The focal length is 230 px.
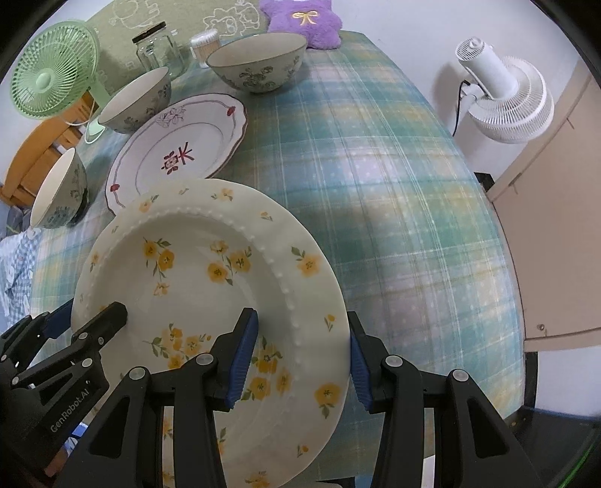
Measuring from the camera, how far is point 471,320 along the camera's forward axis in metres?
0.145

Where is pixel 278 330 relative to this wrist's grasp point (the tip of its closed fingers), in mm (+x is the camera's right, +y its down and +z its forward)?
(-11, 0, -18)

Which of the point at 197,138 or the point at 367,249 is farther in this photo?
the point at 197,138

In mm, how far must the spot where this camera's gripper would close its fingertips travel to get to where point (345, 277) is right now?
54

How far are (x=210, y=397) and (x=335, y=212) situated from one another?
6.19 inches

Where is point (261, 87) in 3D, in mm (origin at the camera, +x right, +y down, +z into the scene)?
(-44, -199, 216)

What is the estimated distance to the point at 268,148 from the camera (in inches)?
8.31

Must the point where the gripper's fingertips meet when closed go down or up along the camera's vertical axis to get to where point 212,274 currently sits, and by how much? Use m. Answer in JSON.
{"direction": "up", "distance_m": 0.025}

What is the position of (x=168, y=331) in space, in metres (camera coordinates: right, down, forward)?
(-0.089, 0.051, 0.133)

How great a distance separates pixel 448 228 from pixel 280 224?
0.149 metres

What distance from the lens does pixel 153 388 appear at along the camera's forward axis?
0.061 m

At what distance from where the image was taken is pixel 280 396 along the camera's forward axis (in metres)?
0.099

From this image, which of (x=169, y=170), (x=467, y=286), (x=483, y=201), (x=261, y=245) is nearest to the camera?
(x=261, y=245)

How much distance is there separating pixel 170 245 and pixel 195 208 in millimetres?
35

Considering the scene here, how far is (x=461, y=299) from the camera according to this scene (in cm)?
15.1

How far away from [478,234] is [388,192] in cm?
9.7

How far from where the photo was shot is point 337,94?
0.236 meters

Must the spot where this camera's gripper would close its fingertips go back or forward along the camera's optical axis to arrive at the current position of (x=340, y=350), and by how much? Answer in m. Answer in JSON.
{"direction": "back", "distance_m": 0.033}

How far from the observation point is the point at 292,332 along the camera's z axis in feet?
0.337

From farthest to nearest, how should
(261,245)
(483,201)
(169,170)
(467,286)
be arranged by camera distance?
(169,170), (483,201), (467,286), (261,245)

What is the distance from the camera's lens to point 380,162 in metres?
0.196

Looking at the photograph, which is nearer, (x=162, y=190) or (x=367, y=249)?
(x=162, y=190)

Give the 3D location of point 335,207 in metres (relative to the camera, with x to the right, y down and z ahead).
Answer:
(0.030, -0.040, 0.184)

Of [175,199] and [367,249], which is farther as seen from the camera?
[367,249]

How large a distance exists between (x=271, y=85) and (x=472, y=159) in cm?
108.9

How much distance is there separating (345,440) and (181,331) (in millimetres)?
140

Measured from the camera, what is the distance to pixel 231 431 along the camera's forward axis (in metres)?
0.100
